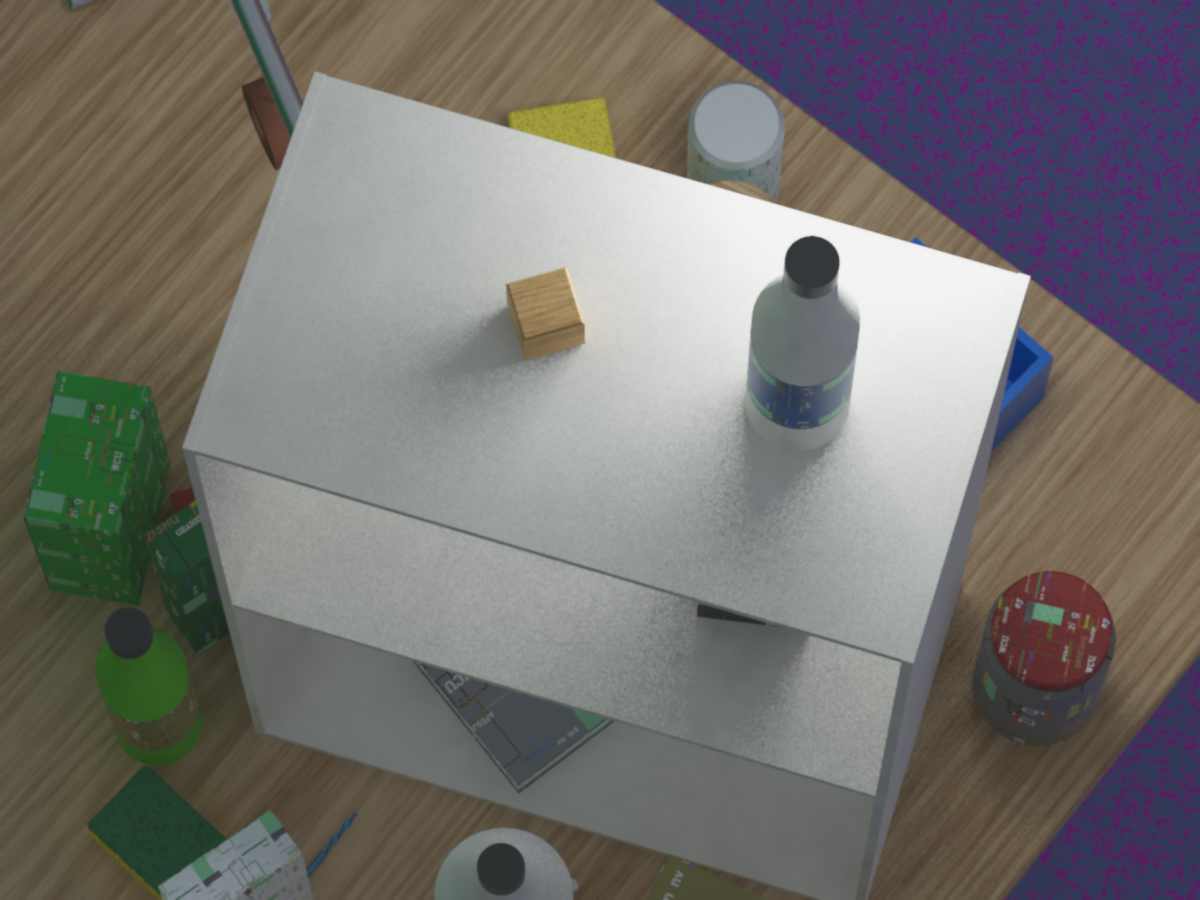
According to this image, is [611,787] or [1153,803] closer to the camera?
[611,787]

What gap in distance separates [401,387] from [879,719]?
437mm

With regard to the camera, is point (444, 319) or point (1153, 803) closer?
point (444, 319)

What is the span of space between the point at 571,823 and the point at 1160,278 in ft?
3.666

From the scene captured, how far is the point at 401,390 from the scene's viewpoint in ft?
9.646

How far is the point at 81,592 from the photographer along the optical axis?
3.547m

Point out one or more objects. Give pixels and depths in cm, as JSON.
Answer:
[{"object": "bottle", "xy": [803, 350], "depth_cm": 278.2}]

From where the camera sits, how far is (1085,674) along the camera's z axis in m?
3.386

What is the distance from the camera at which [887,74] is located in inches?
176.03

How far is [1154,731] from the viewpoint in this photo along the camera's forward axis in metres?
4.286

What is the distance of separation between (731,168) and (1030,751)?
1.476 ft

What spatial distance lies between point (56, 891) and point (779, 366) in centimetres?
90.3

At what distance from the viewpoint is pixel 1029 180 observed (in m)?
4.440

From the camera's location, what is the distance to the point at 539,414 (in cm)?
293.5

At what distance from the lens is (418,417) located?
2935 millimetres

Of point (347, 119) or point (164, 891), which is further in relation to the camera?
point (164, 891)

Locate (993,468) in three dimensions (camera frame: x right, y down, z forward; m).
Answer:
(0.275, 0.013, 3.583)

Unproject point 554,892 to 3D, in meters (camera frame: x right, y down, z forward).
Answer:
(-0.029, 0.279, 3.230)
